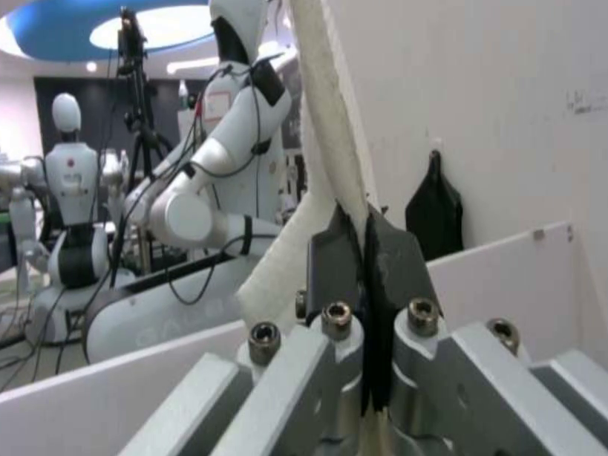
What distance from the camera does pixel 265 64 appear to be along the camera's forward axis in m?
0.915

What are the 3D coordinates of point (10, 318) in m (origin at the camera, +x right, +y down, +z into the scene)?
(-1.865, 0.435, 2.395)

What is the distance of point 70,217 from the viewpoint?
231.6 centimetres

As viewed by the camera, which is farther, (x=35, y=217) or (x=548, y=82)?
(x=35, y=217)

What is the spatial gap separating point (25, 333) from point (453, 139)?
2.379 m

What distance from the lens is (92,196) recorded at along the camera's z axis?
233.1 cm

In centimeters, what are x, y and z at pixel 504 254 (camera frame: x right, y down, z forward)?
(47.1, 4.6, 82.0)

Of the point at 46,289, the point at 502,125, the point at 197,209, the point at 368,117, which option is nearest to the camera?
the point at 197,209

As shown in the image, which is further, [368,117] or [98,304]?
[368,117]

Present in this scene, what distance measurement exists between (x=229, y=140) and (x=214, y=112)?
0.205 metres

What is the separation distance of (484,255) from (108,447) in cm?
74.4

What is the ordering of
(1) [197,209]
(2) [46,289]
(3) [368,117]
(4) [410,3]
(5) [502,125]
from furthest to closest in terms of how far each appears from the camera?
(2) [46,289]
(3) [368,117]
(4) [410,3]
(5) [502,125]
(1) [197,209]

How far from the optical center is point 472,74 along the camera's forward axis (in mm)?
1175

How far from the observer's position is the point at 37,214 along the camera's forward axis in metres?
2.396

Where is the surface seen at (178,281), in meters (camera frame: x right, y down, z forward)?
(-0.305, 0.098, 0.898)

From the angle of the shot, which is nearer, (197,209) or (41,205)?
(197,209)

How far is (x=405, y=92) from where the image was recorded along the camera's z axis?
1.458 m

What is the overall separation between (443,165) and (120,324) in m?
1.115

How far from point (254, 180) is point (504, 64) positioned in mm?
804

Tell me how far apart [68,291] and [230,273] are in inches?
63.83

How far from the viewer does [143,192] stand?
1188mm

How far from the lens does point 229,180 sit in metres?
0.980

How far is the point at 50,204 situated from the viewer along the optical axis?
240.2cm
